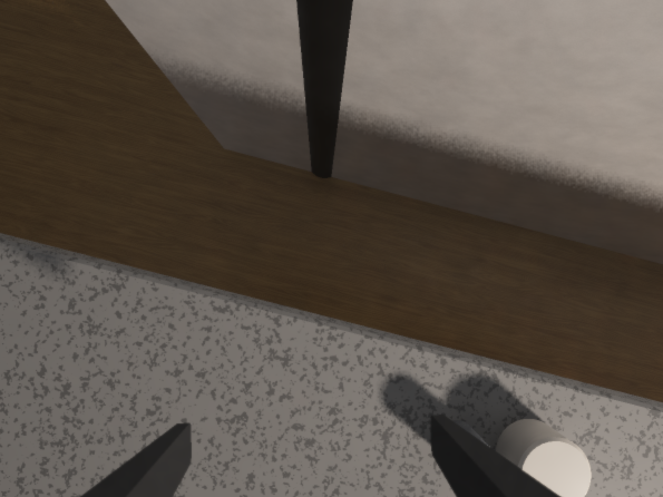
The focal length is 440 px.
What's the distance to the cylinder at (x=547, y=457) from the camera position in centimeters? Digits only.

19.9

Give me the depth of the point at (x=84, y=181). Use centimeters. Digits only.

115.9

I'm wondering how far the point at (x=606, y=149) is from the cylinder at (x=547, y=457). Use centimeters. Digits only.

50.9

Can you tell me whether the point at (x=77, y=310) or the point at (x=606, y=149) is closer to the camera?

point at (x=77, y=310)

